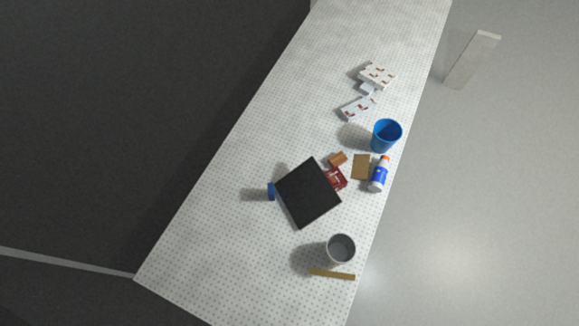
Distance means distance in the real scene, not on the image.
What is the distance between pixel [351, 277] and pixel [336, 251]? 7.7 cm.
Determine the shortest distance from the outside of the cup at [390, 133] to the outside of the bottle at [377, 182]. 1.6 cm.
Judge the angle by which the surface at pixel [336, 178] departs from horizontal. 0 deg.
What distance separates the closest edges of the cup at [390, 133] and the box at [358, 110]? 9.3 cm.
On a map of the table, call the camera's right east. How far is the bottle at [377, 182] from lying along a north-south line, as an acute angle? 25 deg.
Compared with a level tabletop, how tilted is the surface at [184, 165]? 90 deg.
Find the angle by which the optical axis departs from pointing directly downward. 27 deg.
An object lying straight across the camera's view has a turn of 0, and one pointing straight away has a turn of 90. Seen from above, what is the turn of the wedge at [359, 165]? 76 deg.
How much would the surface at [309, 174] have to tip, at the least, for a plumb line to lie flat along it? 63 deg.
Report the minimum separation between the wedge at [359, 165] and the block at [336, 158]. 1.9 cm.
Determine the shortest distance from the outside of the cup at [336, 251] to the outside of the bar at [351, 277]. 1.9 cm.
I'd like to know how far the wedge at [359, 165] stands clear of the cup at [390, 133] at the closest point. 2.4 cm.
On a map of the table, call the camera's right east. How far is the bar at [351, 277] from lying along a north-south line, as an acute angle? 81 deg.
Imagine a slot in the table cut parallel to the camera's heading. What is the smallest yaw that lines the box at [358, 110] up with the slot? 61 deg.
